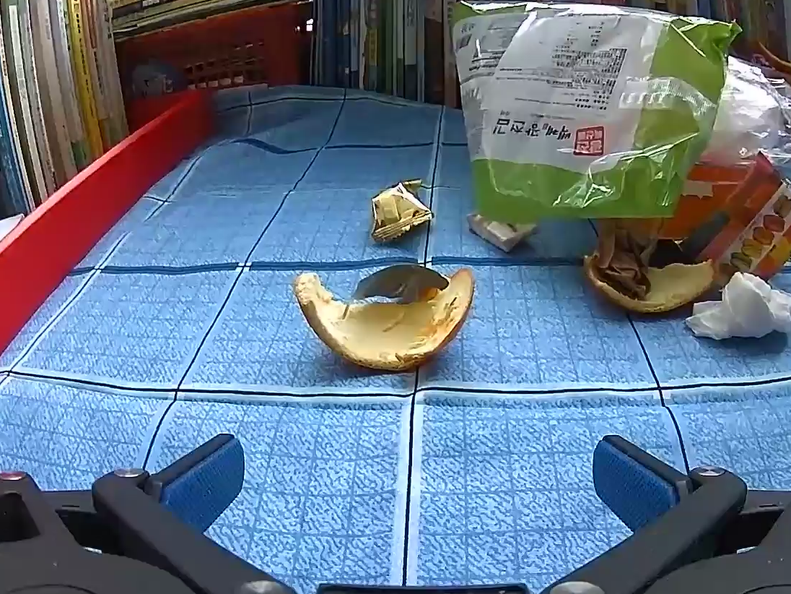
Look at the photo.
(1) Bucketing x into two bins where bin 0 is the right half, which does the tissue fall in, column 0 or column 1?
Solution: column 0
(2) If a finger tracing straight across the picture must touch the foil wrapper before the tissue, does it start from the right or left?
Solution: left
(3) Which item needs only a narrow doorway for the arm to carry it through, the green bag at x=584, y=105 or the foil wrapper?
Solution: the foil wrapper
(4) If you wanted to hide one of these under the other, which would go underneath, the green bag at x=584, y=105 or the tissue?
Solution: the tissue
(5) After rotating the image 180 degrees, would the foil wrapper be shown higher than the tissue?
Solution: no
